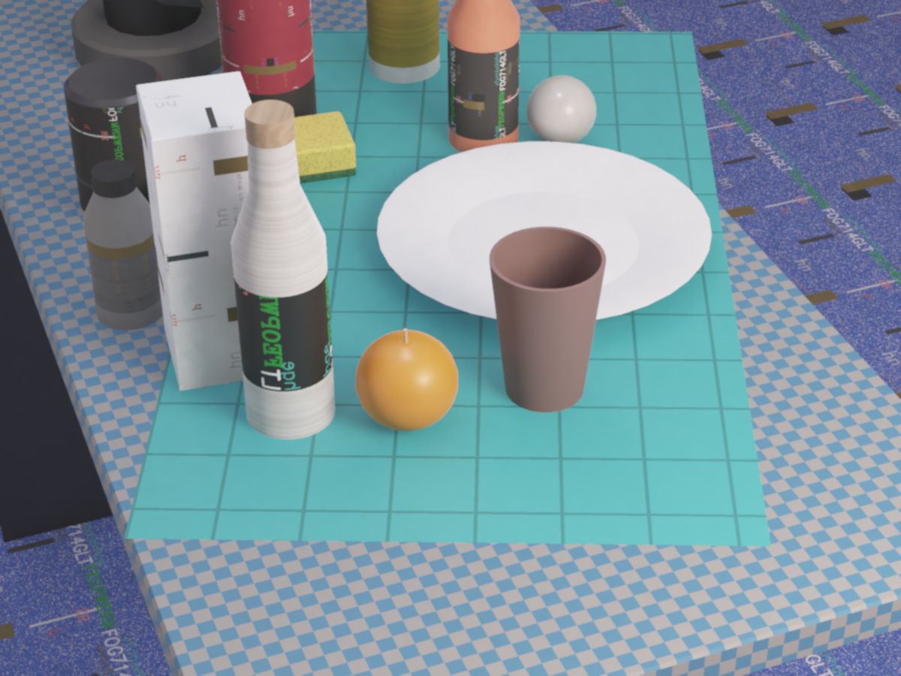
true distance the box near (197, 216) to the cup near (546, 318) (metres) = 0.23
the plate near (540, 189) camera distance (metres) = 1.54
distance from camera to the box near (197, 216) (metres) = 1.27
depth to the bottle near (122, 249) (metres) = 1.36
